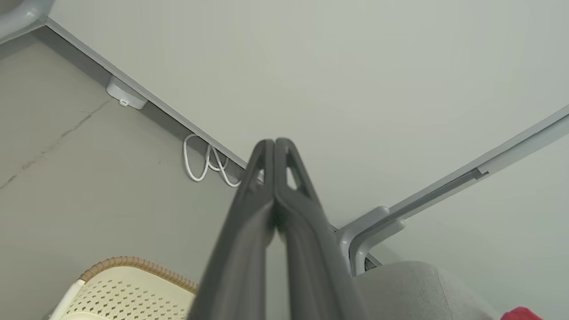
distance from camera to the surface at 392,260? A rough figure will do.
around 108 centimetres
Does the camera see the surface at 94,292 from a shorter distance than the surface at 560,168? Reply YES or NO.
YES
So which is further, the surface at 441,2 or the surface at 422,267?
the surface at 422,267
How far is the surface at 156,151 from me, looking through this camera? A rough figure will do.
around 76 centimetres
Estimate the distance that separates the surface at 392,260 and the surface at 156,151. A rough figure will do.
around 81 centimetres
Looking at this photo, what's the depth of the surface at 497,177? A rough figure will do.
around 83 centimetres
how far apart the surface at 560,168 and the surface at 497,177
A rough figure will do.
around 15 centimetres
